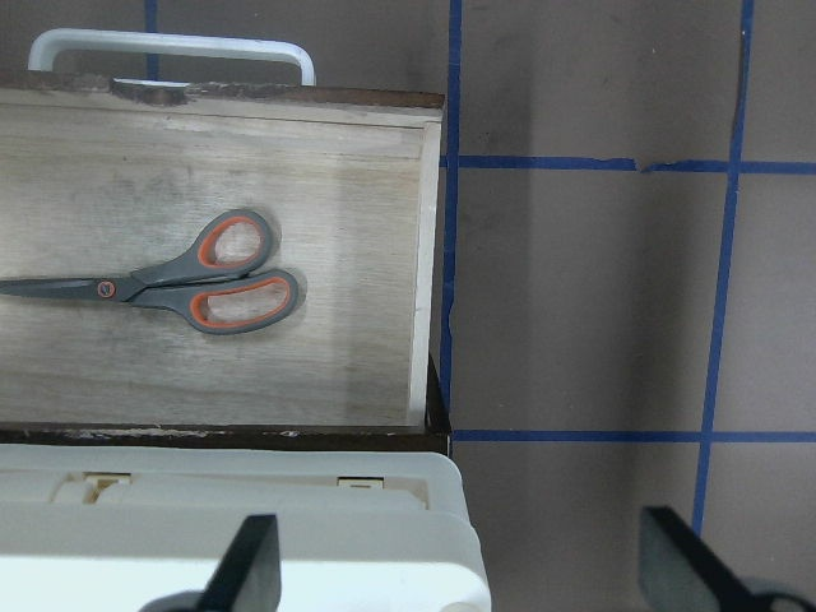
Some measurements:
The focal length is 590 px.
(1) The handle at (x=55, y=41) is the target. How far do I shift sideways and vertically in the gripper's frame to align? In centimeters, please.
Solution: left 21.8 centimeters, up 19.2 centimeters
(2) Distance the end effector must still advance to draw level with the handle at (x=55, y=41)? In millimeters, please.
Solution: 197 millimeters
